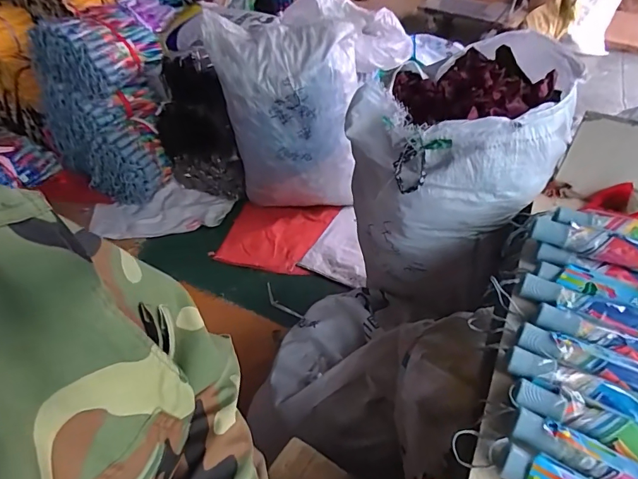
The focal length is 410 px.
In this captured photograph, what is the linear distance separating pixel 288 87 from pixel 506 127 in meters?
0.986

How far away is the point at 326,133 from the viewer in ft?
5.393

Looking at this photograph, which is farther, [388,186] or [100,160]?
[100,160]

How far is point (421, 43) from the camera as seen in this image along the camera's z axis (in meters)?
2.421

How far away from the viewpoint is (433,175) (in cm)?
75.4

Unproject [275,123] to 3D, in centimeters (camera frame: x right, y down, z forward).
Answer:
(-16.4, -44.5, 162.8)

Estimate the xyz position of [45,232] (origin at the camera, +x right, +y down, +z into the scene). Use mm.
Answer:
(-142, -3, 226)

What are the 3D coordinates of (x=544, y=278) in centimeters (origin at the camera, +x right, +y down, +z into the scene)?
(34.1, 5.9, 59.7)

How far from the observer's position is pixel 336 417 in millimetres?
849

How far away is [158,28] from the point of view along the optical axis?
2160 mm

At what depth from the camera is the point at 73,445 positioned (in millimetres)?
241

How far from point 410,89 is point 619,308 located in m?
0.669

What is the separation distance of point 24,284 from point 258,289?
1415mm

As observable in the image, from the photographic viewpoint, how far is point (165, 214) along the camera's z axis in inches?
73.57

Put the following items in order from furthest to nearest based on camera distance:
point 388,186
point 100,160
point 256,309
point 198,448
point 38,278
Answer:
point 100,160 > point 256,309 > point 388,186 > point 198,448 > point 38,278

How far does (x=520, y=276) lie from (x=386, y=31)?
156.2cm

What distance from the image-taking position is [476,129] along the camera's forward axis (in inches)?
27.87

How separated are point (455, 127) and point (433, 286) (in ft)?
1.332

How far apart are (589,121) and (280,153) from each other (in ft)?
3.879

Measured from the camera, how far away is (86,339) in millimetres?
233

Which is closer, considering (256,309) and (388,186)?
(388,186)

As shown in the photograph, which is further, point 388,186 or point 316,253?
point 316,253

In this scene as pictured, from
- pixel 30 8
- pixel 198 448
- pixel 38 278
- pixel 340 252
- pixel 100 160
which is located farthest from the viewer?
pixel 30 8
